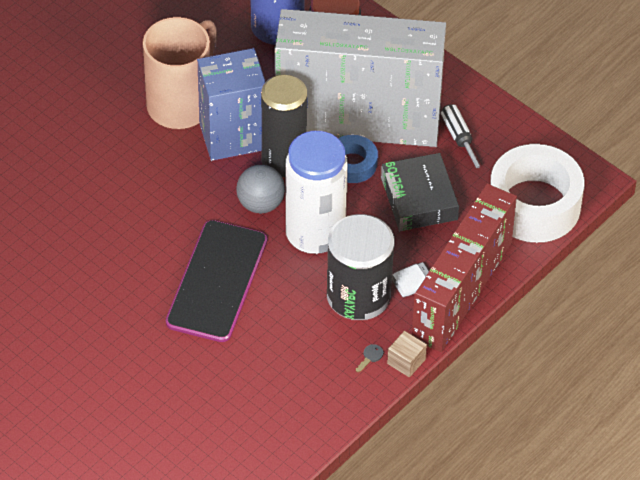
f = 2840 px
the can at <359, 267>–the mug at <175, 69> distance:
1 foot.
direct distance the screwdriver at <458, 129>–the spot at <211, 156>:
1 foot.
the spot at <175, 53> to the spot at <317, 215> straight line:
1 foot.
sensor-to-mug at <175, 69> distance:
11 feet.
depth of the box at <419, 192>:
11 feet.
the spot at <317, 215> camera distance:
11 feet.
